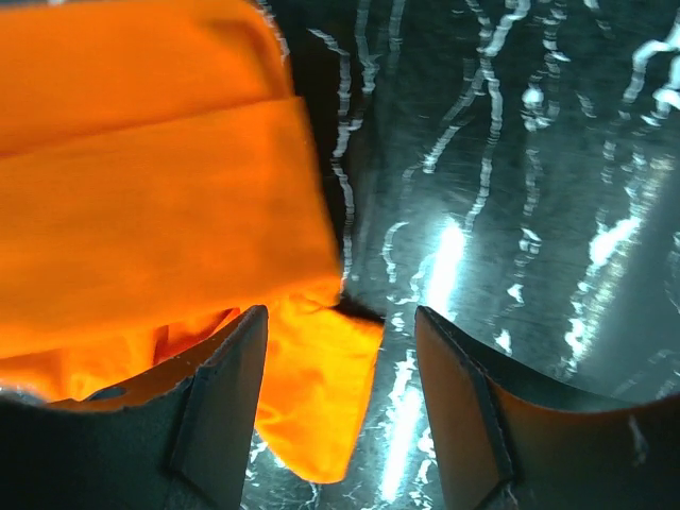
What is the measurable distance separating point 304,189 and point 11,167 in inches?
5.04

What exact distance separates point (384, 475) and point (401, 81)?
0.946 feet

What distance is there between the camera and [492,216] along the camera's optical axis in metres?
0.22

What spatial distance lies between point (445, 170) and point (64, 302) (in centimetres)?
19.6

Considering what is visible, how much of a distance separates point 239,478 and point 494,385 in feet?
0.24

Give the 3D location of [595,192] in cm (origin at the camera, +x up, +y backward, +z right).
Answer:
(3.3, -20.5, 12.5)

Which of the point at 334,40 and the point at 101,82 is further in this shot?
the point at 334,40

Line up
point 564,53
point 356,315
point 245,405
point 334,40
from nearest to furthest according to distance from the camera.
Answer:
point 245,405 → point 564,53 → point 334,40 → point 356,315

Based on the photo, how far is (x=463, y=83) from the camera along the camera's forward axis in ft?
0.66

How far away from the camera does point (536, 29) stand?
7.23 inches

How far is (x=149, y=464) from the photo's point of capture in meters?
0.06

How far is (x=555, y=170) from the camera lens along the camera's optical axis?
0.21 m

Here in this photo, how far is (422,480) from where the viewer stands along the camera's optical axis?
32.1cm

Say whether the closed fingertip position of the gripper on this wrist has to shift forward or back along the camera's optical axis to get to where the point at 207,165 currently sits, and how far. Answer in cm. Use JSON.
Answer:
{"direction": "forward", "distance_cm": 4.6}

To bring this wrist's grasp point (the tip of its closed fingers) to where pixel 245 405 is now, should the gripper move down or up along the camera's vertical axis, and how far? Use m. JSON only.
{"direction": "down", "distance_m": 0.022}

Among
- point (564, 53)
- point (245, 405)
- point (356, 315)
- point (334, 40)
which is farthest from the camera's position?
point (356, 315)

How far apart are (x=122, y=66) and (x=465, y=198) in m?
0.18

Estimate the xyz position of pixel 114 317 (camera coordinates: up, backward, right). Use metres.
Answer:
(-0.027, -0.194, -0.108)

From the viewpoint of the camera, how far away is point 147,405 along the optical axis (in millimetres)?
64

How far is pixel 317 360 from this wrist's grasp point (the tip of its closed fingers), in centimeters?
13.9

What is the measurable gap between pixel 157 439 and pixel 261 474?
1.153ft

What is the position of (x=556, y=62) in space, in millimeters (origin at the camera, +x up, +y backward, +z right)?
(90, -187, 96)

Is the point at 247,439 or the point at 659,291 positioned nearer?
the point at 247,439

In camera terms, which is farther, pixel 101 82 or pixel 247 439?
pixel 101 82

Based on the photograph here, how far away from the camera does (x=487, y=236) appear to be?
228 millimetres

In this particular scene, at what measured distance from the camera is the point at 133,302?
0.641 feet

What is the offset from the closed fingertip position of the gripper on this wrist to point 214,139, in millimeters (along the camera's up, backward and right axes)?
(75, -45, -59)
